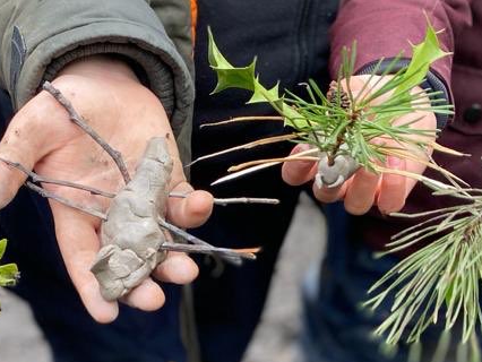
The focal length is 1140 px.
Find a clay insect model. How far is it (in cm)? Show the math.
Position in the image: (132, 213)
Endpoints: (43, 87), (240, 261)
Size in pixels = sqrt((240 - 43)^2 + (261 - 87)^2) = 263 px
Actual size: about 15.3 cm
Distance = focal length * actual size / size in pixels = 1140 * 15.3 / 263 = 66.3 cm
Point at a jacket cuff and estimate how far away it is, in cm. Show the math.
Position in the image: (99, 36)
Endpoints: (13, 27), (187, 65)
Size in pixels = sqrt((187 - 13)^2 + (65 - 27)^2) = 178 px
Actual size: about 10.3 cm
Distance = focal length * actual size / size in pixels = 1140 * 10.3 / 178 = 66.0 cm
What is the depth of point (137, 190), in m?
0.666
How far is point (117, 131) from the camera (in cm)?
68.6
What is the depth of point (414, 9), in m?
0.717
